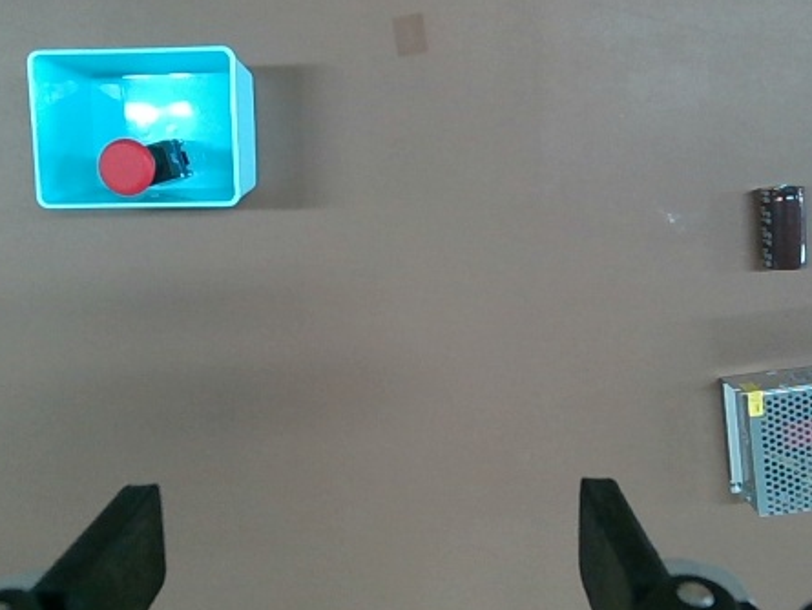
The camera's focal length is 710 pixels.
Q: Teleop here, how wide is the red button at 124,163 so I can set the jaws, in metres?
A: 0.036 m
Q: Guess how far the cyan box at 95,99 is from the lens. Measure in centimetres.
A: Somewhere near 54.6 cm.
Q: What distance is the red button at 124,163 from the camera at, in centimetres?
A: The depth is 47.3 cm.
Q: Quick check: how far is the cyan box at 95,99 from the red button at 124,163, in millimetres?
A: I get 107 mm.
